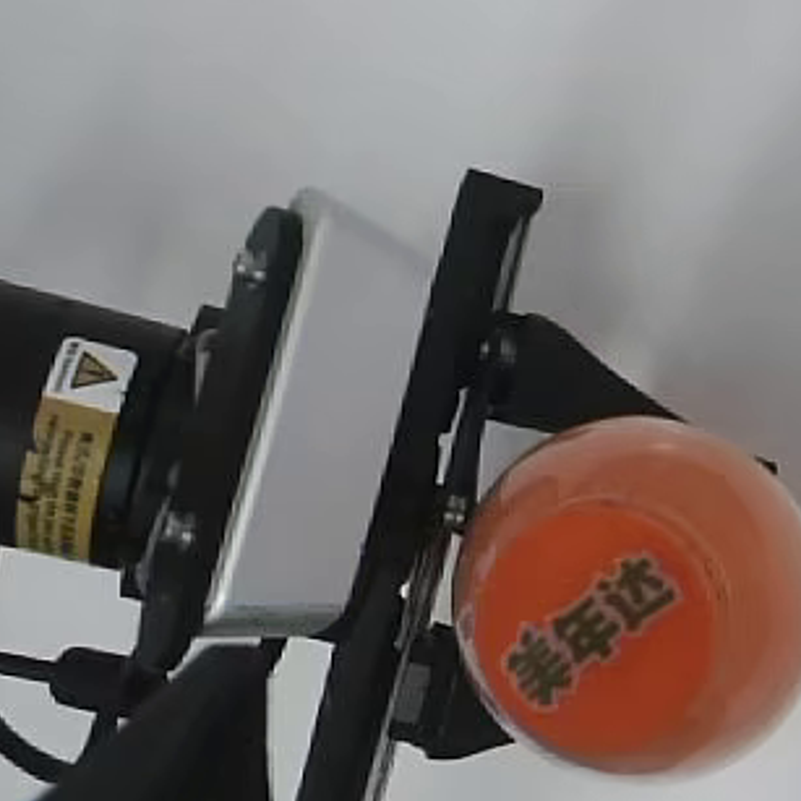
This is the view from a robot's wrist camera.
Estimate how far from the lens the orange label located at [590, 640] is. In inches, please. 5.9 inches
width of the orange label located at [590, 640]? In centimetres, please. 3.0 centimetres
